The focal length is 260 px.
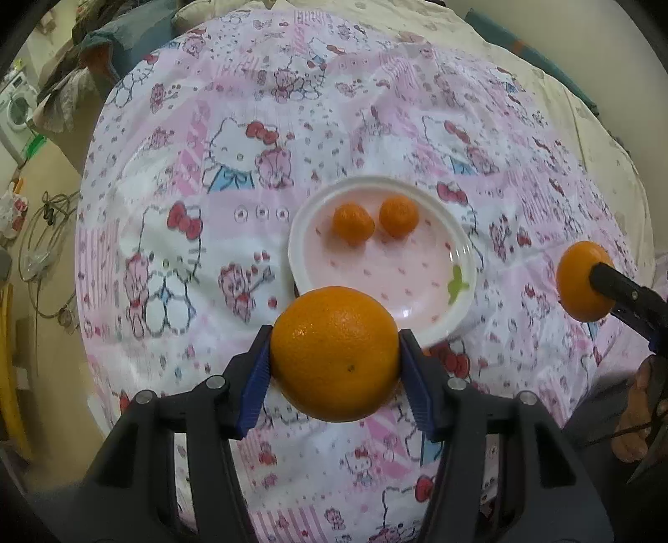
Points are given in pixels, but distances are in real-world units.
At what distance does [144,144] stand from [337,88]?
1.028ft

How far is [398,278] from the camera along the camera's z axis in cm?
26.5

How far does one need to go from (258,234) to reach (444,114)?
1.292ft

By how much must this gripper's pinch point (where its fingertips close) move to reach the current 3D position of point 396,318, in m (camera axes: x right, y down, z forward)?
(0.060, 0.014, 0.114)

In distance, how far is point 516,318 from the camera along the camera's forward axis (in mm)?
255

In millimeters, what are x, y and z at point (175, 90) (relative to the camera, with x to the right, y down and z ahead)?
(-255, -281, 276)

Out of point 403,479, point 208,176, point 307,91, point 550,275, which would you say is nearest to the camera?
point 403,479

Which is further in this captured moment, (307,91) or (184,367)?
(307,91)

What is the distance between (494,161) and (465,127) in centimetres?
9.1

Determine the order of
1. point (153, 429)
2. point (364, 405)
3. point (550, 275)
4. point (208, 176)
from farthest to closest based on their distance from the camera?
1. point (550, 275)
2. point (208, 176)
3. point (364, 405)
4. point (153, 429)

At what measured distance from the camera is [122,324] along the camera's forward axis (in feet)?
0.606

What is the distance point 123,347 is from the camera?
0.594ft

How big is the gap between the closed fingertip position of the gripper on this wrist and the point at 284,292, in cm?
11.2

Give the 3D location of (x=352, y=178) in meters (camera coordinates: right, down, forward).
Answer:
(0.019, -0.101, 0.281)

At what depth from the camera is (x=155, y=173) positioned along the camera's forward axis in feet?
0.759

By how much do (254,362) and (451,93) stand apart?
53.7 centimetres

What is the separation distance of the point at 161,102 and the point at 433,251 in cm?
44.9

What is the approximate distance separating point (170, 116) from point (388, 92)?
0.341m

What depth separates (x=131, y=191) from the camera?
219 mm

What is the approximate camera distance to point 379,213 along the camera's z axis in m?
0.287

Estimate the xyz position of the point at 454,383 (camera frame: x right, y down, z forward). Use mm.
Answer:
(39, 38, 72)

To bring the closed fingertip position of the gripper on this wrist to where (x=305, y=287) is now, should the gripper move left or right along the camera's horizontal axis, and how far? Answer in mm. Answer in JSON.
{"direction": "left", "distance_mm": 26}

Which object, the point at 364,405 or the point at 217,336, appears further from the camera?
the point at 217,336

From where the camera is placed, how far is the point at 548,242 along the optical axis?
309 mm

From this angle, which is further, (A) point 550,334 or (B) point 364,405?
(A) point 550,334

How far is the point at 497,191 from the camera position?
1.070 ft

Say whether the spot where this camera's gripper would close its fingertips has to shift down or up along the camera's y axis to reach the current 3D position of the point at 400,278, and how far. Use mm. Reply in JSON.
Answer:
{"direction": "up", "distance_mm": 24}
